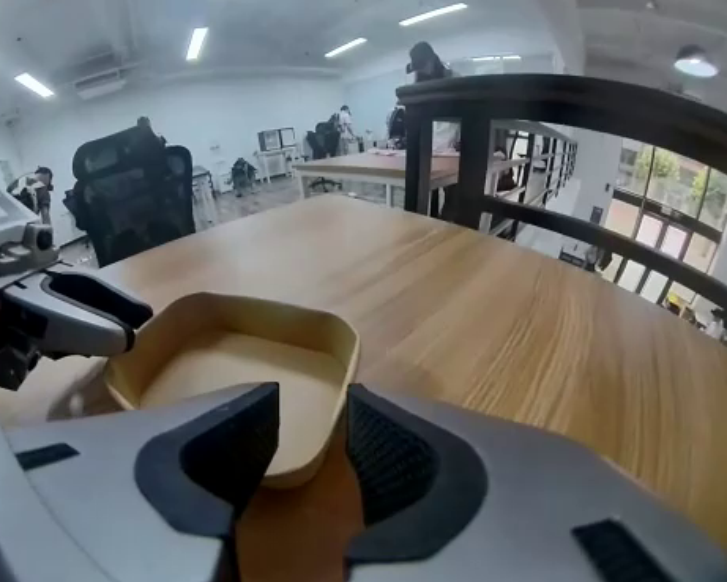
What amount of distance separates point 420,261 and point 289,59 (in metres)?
6.845

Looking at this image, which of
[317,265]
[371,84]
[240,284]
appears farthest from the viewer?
[371,84]

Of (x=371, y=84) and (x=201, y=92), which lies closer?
(x=201, y=92)

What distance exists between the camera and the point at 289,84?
4.363 meters

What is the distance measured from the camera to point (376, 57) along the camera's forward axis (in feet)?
13.264

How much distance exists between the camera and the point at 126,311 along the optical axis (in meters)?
0.142

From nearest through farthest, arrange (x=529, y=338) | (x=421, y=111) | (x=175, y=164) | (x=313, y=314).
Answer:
(x=313, y=314)
(x=529, y=338)
(x=421, y=111)
(x=175, y=164)

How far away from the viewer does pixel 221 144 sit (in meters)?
4.104

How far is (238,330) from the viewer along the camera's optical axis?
179 mm

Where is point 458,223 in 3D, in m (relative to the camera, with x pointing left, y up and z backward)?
(-0.219, 0.150, -0.528)

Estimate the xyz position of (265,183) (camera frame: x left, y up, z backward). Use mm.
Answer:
(2269, 2566, -4986)

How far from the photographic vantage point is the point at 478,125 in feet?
1.287

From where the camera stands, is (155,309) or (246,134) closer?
(155,309)

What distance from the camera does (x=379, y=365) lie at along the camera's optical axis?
0.189 meters

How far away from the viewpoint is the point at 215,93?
3.512m

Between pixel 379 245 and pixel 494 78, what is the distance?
0.368 meters

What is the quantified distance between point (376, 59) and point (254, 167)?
12.711 feet

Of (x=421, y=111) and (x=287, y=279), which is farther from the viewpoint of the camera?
(x=421, y=111)

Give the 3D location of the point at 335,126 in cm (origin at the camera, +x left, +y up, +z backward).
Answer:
(38.0, 273.5, -343.8)

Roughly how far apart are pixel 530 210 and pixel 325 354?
466 mm

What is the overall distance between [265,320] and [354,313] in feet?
0.305

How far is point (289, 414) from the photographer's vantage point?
0.143 metres

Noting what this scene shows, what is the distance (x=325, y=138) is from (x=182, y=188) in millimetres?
3562
